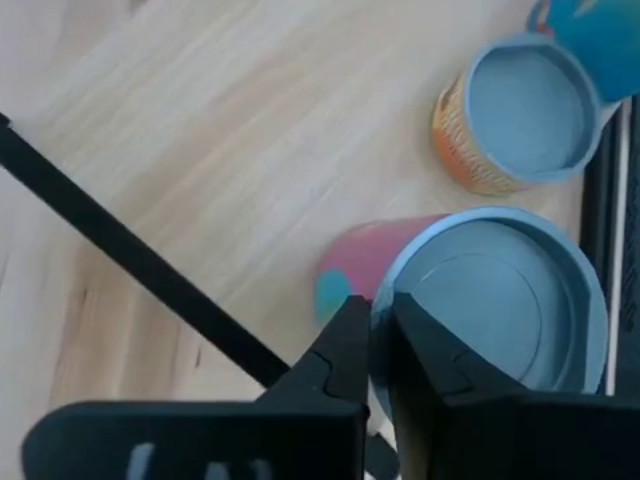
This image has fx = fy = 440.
[request] If this image were projected onto a see-through screen, is the pink-and-teal can near 482,314 on the right or left for viewers behind the screen?
[reply] left
[request] Moving at the same steady speed straight from the camera, which could the gripper reach first, the pink-and-teal can near 482,314 or the orange-labelled can near 512,114?
[reply] the pink-and-teal can
